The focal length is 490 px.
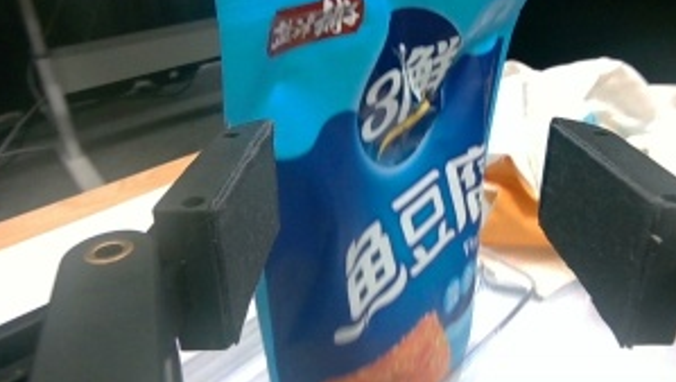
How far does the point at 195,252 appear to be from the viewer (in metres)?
0.079

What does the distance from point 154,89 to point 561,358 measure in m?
2.182

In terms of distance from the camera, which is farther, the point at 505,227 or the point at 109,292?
the point at 505,227

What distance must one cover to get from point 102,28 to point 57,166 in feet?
1.943

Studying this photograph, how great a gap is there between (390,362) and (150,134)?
72.60 inches

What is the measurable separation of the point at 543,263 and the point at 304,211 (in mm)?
288

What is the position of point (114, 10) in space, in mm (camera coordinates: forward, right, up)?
(1955, -866, 707)

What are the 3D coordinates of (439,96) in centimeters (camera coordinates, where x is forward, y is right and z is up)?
(18.0, 3.8, 3.6)

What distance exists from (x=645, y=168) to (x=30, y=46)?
1722 mm

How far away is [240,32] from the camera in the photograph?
13.1 centimetres

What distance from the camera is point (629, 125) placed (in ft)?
1.557

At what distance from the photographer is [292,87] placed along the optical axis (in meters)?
0.142

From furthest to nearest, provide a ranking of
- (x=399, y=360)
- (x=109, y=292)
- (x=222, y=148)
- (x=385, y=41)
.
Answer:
(x=399, y=360)
(x=385, y=41)
(x=222, y=148)
(x=109, y=292)

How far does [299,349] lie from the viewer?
0.178 metres

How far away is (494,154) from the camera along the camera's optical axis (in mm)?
345

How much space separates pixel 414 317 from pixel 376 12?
0.131 m

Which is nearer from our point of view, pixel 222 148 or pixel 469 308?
pixel 222 148

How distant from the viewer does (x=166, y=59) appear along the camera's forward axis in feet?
5.860

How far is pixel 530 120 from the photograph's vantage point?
367mm

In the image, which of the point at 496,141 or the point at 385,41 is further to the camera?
the point at 496,141

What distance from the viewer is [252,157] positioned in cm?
9.4

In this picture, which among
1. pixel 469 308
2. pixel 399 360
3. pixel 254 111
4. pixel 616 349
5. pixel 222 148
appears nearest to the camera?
pixel 222 148

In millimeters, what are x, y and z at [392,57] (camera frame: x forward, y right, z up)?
(159, 18, 44)
